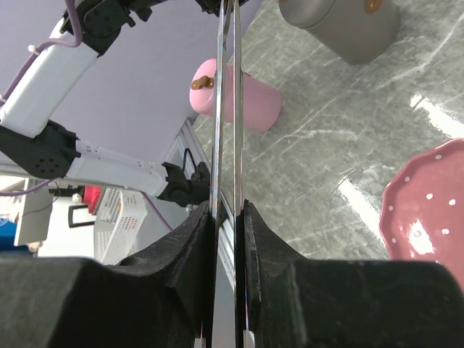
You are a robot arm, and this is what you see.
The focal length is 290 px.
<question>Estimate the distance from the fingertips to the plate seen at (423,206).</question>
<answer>32.3 centimetres</answer>
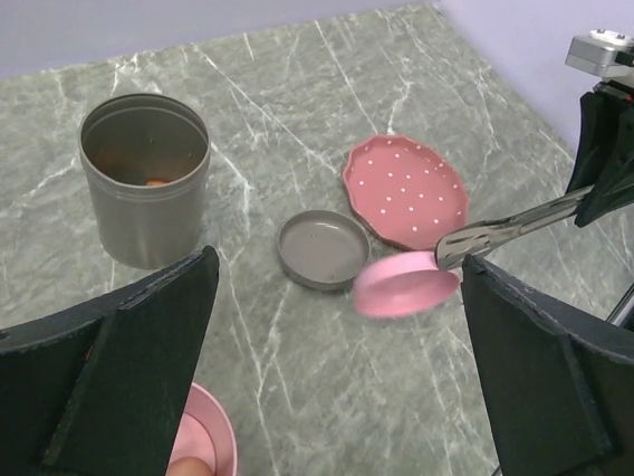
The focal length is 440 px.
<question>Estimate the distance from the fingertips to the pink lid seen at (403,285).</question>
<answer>31.6 centimetres</answer>
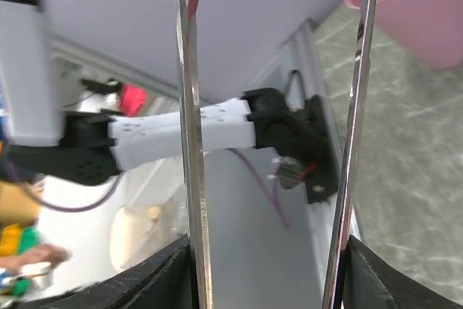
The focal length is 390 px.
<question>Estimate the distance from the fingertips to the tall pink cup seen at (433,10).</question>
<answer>39.4 centimetres</answer>
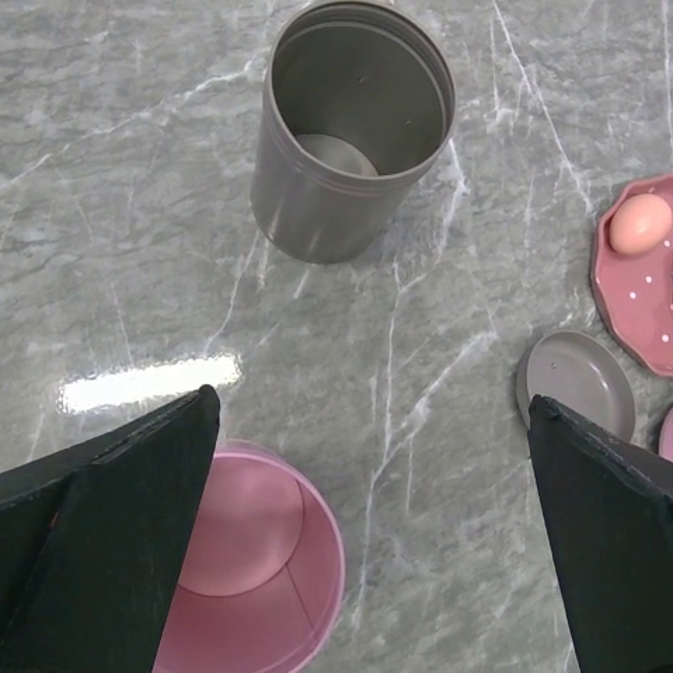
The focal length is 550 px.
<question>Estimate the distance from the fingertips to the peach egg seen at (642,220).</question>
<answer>40.6 centimetres</answer>
